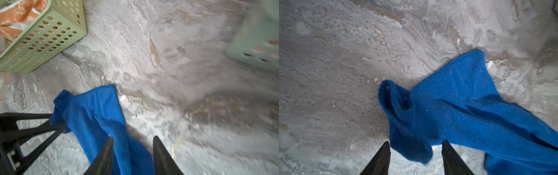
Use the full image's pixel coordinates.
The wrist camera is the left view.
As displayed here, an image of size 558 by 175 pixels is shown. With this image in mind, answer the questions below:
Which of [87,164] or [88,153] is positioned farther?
[87,164]

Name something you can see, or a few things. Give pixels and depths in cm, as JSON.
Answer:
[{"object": "blue towel", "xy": [93, 113], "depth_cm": 20.0}]

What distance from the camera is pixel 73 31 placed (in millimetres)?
209

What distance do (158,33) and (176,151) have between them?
0.177 meters

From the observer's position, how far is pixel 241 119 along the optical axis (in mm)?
120

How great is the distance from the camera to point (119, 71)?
19.1 cm

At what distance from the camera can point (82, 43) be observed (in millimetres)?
234

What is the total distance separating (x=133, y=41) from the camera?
18.4cm

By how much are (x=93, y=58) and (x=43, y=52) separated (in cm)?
13.5

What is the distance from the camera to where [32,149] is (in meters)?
0.282

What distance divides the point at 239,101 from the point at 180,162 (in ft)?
0.358

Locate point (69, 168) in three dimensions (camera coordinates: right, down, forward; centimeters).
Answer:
(-14.7, 17.8, 22.3)

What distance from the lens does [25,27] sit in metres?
0.180

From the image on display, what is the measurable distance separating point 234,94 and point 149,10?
177 millimetres

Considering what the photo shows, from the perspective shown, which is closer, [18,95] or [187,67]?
[187,67]

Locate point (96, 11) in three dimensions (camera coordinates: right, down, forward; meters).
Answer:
(-0.084, -0.158, 0.223)

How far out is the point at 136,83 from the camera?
0.576 feet
